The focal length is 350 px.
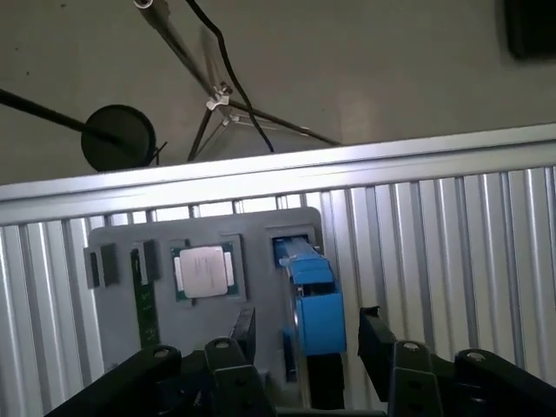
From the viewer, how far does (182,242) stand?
0.297 meters

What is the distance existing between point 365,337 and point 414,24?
1278mm

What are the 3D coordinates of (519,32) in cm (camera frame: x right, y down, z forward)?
(76.1, -56.8, 106.9)

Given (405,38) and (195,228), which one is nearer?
(195,228)

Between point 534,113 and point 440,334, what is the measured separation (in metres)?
1.159

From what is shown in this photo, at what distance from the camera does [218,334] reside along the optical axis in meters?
0.297

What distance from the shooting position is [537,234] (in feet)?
1.014

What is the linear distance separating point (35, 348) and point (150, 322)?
0.113 m

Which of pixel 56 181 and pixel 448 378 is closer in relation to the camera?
pixel 448 378

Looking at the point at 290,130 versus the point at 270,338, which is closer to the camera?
the point at 270,338

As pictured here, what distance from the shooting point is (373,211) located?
0.314 m

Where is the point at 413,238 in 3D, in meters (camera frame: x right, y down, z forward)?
(0.123, 0.023, 0.312)

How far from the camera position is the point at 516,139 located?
1.027 ft

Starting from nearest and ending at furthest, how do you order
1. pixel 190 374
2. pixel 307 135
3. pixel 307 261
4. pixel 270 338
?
pixel 190 374 → pixel 307 261 → pixel 270 338 → pixel 307 135

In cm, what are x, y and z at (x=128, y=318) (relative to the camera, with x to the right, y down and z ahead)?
(-13.1, 9.2, 29.9)

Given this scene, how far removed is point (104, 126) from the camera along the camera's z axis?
1.087 metres

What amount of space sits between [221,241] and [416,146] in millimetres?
197

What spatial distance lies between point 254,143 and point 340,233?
84.6cm

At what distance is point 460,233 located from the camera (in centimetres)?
31.5

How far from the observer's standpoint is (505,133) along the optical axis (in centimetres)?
31.6

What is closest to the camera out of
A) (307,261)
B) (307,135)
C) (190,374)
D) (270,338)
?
(190,374)

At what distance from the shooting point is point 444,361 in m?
0.114

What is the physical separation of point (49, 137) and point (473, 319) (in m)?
1.299
